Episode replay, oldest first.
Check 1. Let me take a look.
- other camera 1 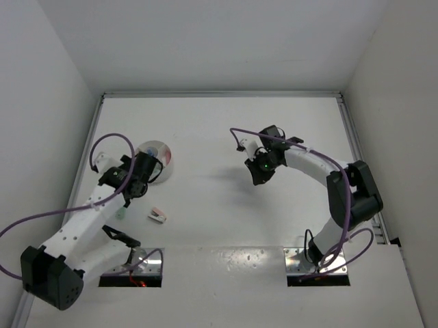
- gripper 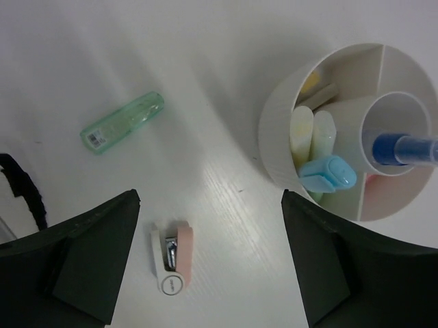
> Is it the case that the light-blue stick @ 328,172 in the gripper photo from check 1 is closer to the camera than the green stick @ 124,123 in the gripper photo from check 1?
yes
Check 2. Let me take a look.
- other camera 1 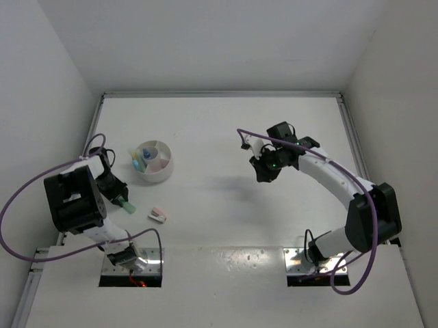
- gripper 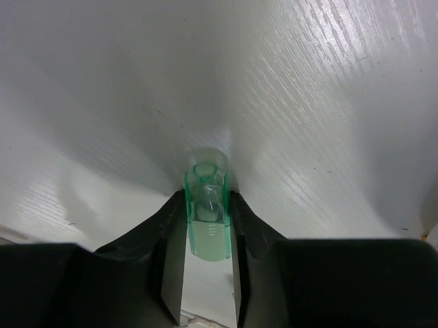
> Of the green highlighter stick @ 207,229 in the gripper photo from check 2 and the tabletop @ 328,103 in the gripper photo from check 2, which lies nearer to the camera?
the tabletop
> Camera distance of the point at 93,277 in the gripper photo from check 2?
4.3 centimetres
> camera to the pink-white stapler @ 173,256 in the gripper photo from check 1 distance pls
26.8 centimetres
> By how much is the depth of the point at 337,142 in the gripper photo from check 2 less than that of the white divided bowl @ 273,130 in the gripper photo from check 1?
11.3 centimetres
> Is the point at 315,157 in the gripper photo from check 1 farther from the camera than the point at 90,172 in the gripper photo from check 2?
yes
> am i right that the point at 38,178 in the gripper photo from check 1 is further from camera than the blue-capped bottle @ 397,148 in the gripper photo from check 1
yes
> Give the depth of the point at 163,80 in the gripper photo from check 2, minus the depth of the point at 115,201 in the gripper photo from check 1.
-2.6 centimetres
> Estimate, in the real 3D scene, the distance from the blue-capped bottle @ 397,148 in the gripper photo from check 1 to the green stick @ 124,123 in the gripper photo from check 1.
22.4 centimetres
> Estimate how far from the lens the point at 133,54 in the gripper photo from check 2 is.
9.3 centimetres
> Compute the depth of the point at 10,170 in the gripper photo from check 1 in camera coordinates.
24.5 centimetres
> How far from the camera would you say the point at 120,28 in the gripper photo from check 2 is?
8.7 centimetres
